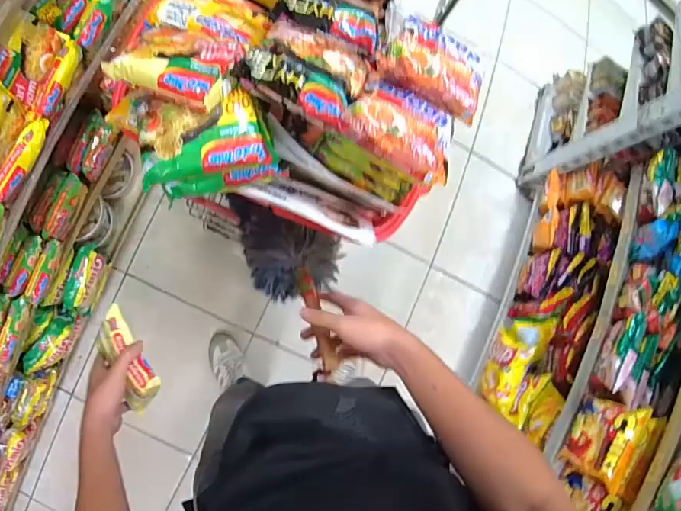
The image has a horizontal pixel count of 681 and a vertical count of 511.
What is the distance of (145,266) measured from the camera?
1.206 metres

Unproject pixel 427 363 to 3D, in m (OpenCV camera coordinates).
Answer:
(0.091, 0.107, 0.465)

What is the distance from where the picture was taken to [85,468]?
40.5 cm

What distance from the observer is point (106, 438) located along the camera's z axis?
1.483ft

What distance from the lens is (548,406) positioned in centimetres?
102.8

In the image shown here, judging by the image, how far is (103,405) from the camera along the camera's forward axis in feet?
1.548

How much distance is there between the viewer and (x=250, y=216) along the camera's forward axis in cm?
71.2

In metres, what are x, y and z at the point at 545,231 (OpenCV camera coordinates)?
(0.560, -0.065, 1.188)

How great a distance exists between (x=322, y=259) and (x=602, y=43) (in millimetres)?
1777

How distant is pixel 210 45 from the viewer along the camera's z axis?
0.423m

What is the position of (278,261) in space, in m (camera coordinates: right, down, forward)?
(-0.084, 0.008, 0.637)

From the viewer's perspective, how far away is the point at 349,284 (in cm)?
134.1

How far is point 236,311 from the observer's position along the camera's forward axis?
1237 mm

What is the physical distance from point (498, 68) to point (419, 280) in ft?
2.632
